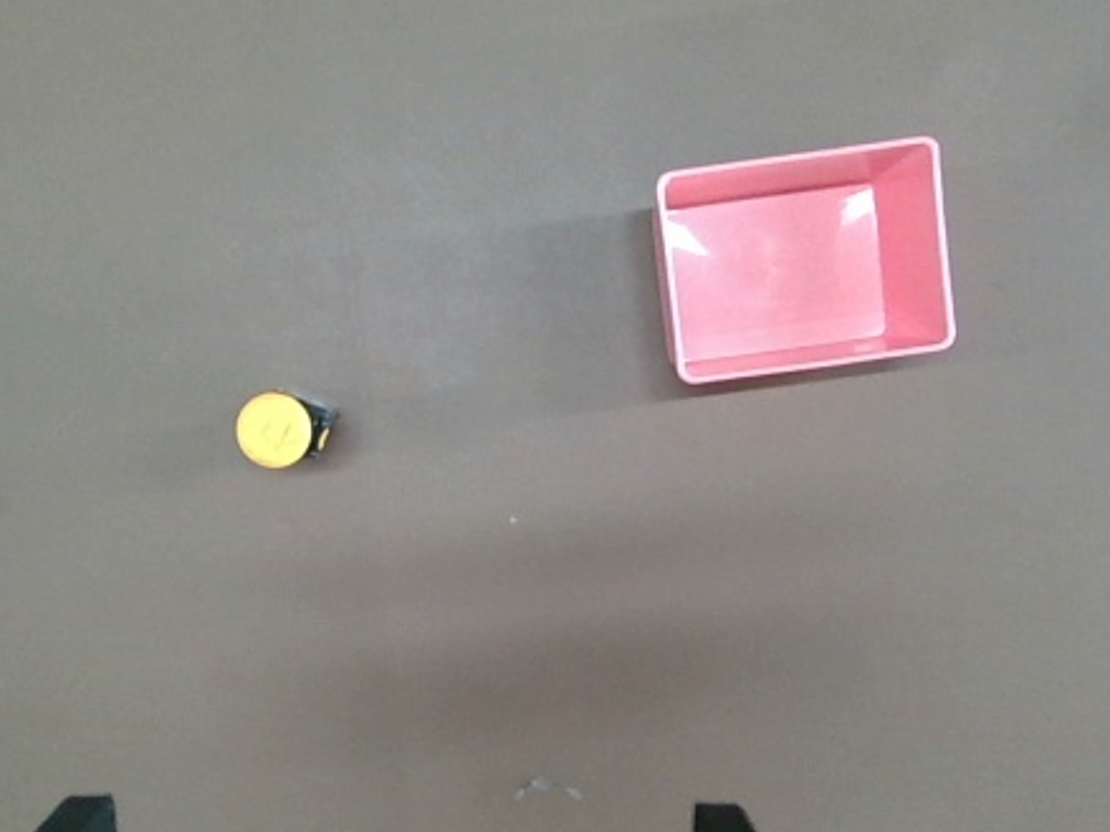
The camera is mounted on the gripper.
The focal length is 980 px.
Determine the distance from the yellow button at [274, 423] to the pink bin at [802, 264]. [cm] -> 31.6 centimeters
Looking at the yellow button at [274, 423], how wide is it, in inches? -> 1.5 inches
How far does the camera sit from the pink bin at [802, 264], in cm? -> 56.9 centimeters
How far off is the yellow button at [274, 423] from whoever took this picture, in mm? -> 498 millimeters
